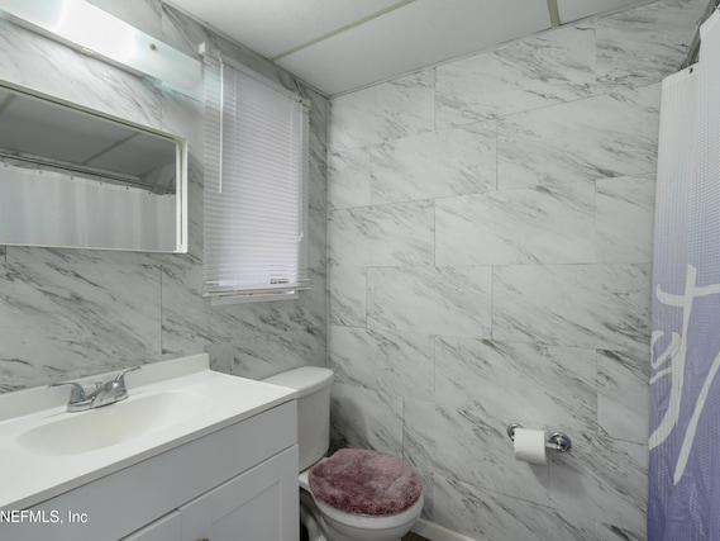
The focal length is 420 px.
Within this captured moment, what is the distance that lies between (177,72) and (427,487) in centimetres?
203

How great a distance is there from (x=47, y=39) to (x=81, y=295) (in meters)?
0.78

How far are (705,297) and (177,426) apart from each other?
143cm

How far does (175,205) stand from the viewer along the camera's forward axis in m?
1.55

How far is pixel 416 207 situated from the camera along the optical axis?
6.59 ft

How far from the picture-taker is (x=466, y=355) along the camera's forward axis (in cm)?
187

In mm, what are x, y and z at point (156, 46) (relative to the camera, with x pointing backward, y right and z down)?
(-1393, -680, -748)

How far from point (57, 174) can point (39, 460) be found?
80cm

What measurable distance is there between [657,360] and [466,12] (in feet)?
4.68

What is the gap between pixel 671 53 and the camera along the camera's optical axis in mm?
1506

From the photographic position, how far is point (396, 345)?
2065mm

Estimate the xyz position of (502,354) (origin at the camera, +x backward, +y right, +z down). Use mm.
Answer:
(-1792, 606, 354)

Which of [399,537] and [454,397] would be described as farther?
[454,397]

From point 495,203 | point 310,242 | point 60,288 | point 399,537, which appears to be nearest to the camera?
point 60,288

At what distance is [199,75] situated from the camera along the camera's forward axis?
5.19 ft

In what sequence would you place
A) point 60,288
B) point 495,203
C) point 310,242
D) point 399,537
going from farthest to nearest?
1. point 310,242
2. point 495,203
3. point 399,537
4. point 60,288

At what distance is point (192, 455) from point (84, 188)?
34.9 inches

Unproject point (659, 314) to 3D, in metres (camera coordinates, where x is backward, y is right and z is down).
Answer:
(-1.40, 0.99, 0.15)

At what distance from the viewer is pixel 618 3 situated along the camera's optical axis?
156 centimetres

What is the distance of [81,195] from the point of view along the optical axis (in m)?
1.30

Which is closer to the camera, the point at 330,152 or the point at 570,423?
the point at 570,423

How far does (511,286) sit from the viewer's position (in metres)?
1.78
